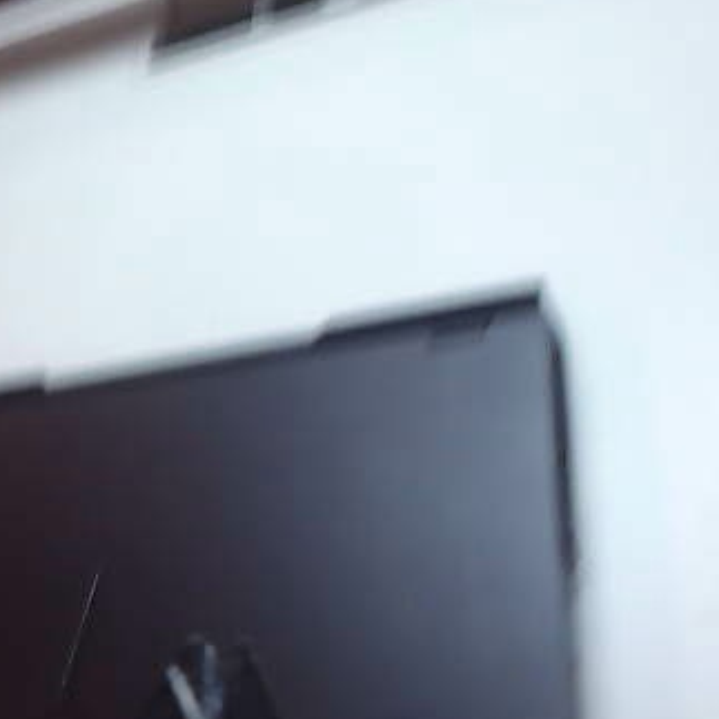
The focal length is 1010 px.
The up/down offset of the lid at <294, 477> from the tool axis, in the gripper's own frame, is 20 centimeters down.
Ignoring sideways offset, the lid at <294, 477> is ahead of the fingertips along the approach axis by 23 centimeters.
